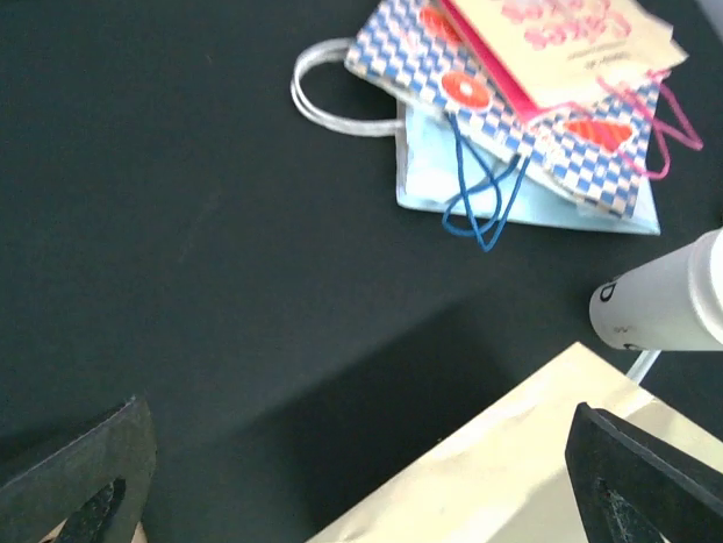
distance from pixel <695, 121> to pixel <545, 55> (mm)? Number only.
Answer: 251
does pixel <632, 357> sit further than 200mm away from the lens
Write 1 for yes and 0 for no.
Answer: 1
depth from camera for pixel <545, 55>
Measure in mm. Number only.
Answer: 398
Which is closest to the camera between pixel <470, 314> and pixel <143, 452>?
Answer: pixel <143, 452>
What distance is pixel <119, 50> from the camera at (mm)? Number only.
Answer: 356
What is the depth value of pixel <48, 186> (mm)? Number only.
Answer: 315
